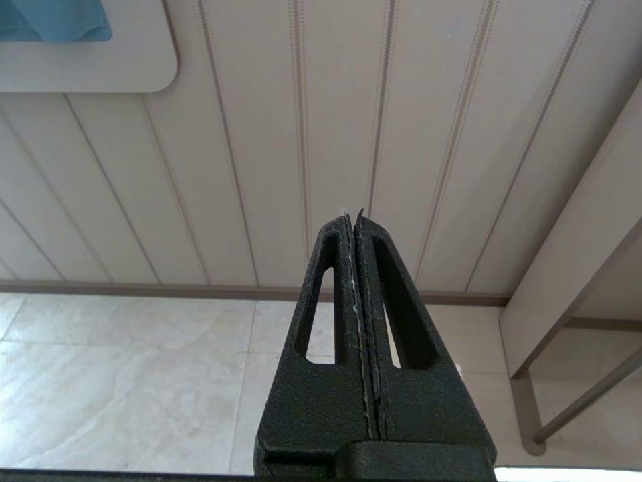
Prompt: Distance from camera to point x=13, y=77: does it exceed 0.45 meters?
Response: Yes

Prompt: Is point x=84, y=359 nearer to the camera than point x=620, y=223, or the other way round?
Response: That's point x=620, y=223.

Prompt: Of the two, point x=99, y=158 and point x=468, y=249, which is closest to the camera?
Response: It looks like point x=99, y=158 is nearer.

